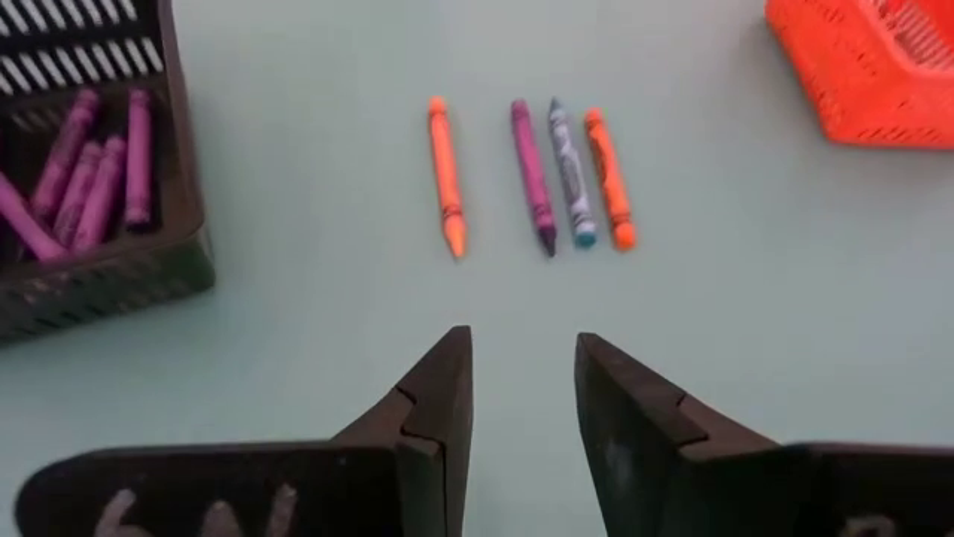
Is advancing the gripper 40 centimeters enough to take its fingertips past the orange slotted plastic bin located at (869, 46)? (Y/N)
Y
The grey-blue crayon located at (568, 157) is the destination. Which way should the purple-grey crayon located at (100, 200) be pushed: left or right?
right
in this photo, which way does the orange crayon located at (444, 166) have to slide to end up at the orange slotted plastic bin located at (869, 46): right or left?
right
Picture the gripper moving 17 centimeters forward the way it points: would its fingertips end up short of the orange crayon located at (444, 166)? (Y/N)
N
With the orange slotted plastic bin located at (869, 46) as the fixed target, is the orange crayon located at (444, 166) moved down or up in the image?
up
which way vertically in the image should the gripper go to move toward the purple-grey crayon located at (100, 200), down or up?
up
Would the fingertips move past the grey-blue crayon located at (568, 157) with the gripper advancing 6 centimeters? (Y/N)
N
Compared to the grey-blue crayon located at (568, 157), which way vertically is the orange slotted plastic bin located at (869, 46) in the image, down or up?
up
